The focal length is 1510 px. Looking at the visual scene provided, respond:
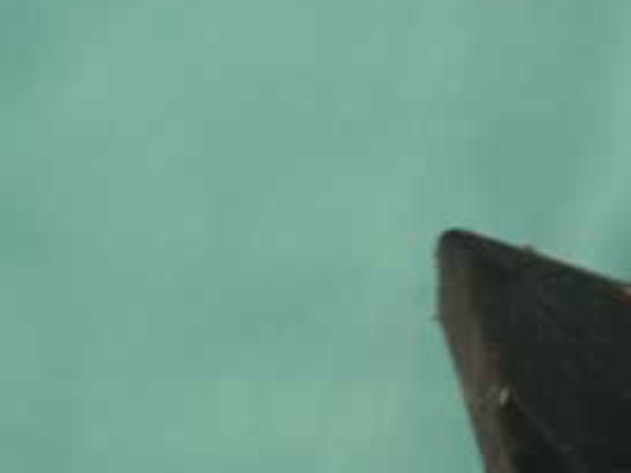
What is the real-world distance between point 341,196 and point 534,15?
6.4 centimetres

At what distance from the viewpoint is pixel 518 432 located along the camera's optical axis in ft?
0.47

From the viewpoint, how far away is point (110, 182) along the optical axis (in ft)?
1.24

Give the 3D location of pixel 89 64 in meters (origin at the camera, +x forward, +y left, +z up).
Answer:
(0.369, 0.055, 0.042)

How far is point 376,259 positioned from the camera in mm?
386

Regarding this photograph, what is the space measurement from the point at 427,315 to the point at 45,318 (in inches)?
3.85

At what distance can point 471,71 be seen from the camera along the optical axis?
374 mm

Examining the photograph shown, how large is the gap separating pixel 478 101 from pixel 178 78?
0.07m

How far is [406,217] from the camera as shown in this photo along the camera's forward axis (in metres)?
0.38

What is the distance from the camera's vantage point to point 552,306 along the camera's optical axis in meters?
0.13

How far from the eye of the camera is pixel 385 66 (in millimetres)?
373

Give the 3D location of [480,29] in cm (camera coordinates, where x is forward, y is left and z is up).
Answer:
(37.1, -4.0, 5.0)

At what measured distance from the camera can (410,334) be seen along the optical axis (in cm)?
39.2

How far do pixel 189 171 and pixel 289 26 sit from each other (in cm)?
4.4

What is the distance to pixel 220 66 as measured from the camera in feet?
1.22

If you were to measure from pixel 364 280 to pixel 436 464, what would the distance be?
0.05m

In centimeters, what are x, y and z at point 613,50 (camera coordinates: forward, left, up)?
(37.5, -7.2, 4.5)

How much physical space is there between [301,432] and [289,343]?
2.5cm
